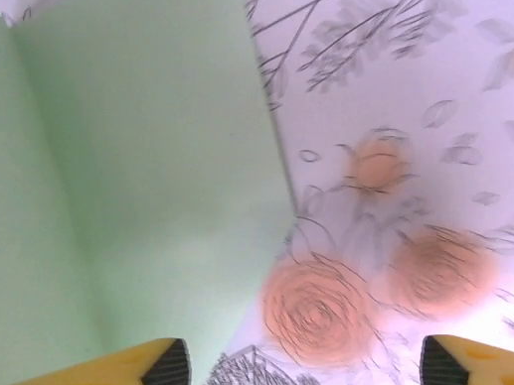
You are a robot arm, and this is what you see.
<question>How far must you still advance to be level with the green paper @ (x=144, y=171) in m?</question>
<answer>0.065</answer>
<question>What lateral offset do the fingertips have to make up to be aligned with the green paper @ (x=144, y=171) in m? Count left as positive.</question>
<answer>0.058</answer>
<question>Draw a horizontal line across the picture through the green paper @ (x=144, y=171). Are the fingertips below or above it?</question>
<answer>below</answer>
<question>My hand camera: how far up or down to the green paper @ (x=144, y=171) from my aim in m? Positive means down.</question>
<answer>-0.023</answer>
